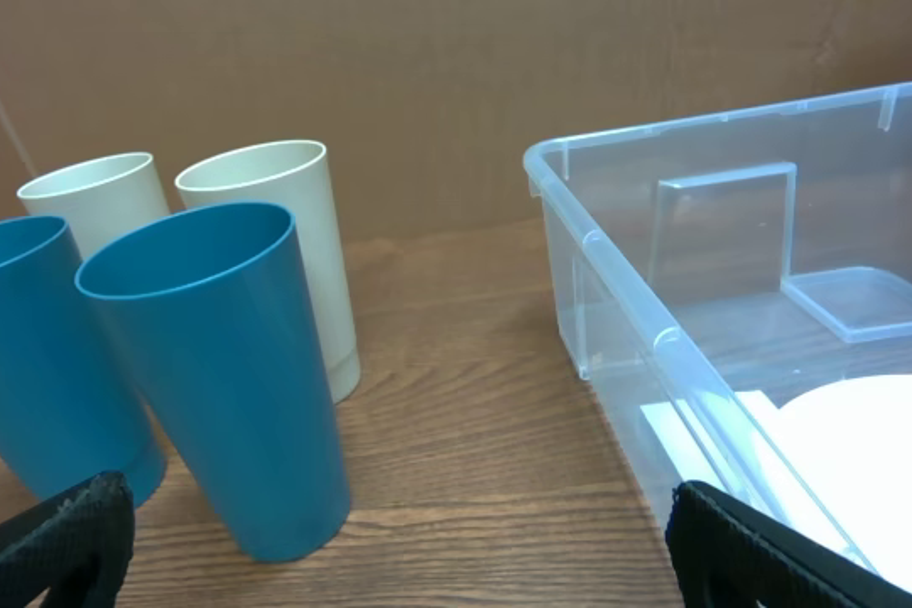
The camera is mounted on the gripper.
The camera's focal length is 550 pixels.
**Is the container near (747, 220) leftwards compared to the claw?**
Nope

**What depth does the camera see the container near (747, 220) at, in millimetres? Roughly is fine. Digits only.**
373

